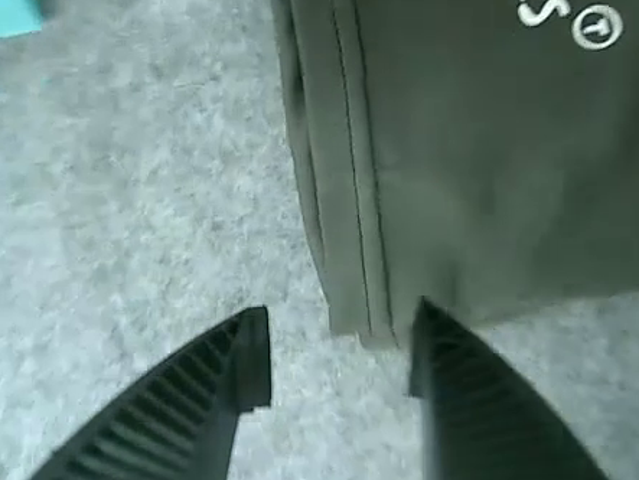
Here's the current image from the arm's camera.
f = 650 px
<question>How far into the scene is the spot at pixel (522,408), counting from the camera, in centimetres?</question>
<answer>The z-distance from the camera to the spot at pixel (522,408) is 10.0 cm.</answer>
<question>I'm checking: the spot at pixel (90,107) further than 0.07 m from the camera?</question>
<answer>yes</answer>
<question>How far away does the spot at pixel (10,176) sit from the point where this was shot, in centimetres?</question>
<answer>The z-distance from the camera to the spot at pixel (10,176) is 17.5 cm.</answer>
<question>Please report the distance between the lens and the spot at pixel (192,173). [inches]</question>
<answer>Seen from the camera, the spot at pixel (192,173) lies at a depth of 7.0 in.</answer>
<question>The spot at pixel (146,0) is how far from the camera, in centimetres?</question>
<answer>The spot at pixel (146,0) is at a depth of 15.7 cm.</answer>
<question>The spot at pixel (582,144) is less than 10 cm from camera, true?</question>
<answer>no</answer>
